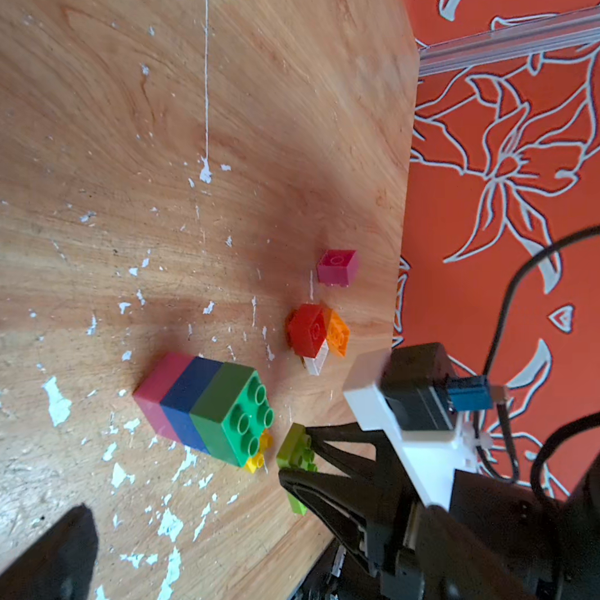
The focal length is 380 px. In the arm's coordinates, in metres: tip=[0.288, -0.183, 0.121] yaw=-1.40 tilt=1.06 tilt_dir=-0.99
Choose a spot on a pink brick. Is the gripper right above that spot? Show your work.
Pink brick: pixel (335, 265)
Going straight down, the gripper lands at: (29, 429)
Error right in the picture ≈ 0.279 m
Error up in the picture ≈ 0.057 m
Picture right, in the arm's axes = (cos(yaw), sin(yaw)) = (cos(-1.40), sin(-1.40)) = (0.170, -0.985)
Picture up, in the arm's axes = (-sin(yaw), cos(yaw)) = (0.985, 0.170)
Move = error right * picture right + error up * picture up = 0.279 * (0.170, -0.985) + 0.057 * (0.985, 0.170) = (0.104, -0.265) m
New position = tip + move = (0.288, -0.183) + (0.104, -0.265) = (0.392, -0.448) m
Length of the move = sqrt(0.104^2 + (-0.265)^2) = 0.285 m
Lined up (within 0.02 m)? 0.285 >= 0.02, so no
